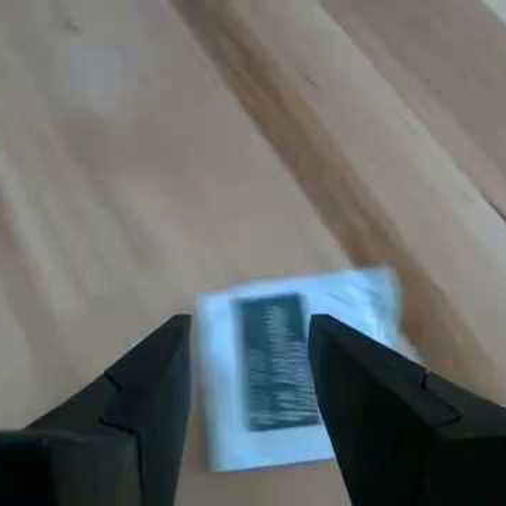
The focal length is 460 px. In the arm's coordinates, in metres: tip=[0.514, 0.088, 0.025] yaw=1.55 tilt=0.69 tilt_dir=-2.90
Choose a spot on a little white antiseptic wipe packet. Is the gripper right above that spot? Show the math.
Little white antiseptic wipe packet: at (263, 416)
Where the gripper would land: (267, 342)
Error right in the picture ~ -0.002 m
Error up in the picture ~ -0.021 m
Picture right, in the arm's axes = (cos(yaw), sin(yaw)) = (cos(1.55), sin(1.55)) = (0.021, 1.000)
Picture up, in the arm's axes = (-sin(yaw), cos(yaw)) = (-1.000, 0.021)
Move = error right * picture right + error up * picture up = -0.002 * (0.021, 1.000) + (-0.021) * (-1.000, 0.021) = (0.021, -0.002) m
Goal = tip + move = (0.514, 0.088) + (0.021, -0.002) = (0.535, 0.086) m
Distance to move = sqrt(0.021**2 + (-0.002)**2) = 0.021 m
Lined up (within 0.02 m)? 0.021 >= 0.02, so no
